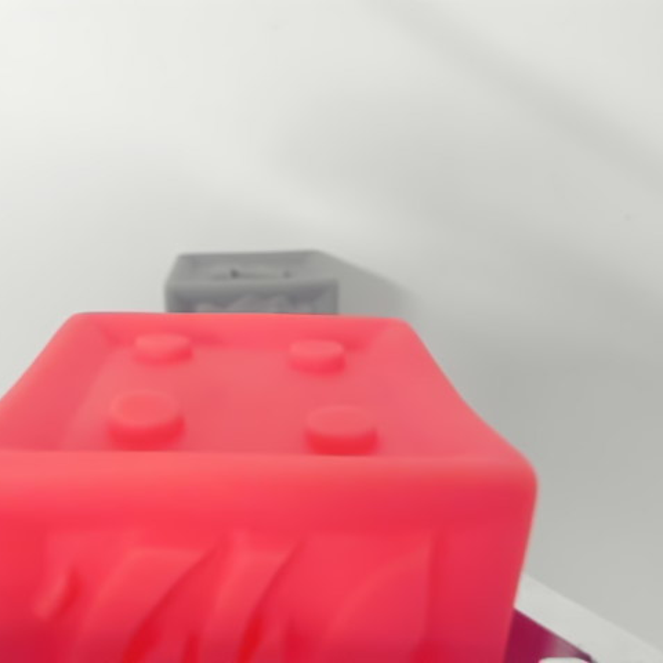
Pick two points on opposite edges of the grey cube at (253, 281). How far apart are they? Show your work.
Physical span ~ 5.3 cm
Edges: (167, 281), (337, 281)
Span in the image = 337 - 167 = 170 px
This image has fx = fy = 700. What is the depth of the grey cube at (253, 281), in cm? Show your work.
Distance from the camera = focal length * physical span / span in the image = 700 * 5.3 / 170 = 21.8 cm
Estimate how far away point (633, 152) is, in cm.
25.4
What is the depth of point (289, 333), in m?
0.10
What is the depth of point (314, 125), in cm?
25.2
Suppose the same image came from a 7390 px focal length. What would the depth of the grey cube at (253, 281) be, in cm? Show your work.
Distance from the camera = focal length * physical span / span in the image = 7390 * 5.3 / 170 = 230.4 cm
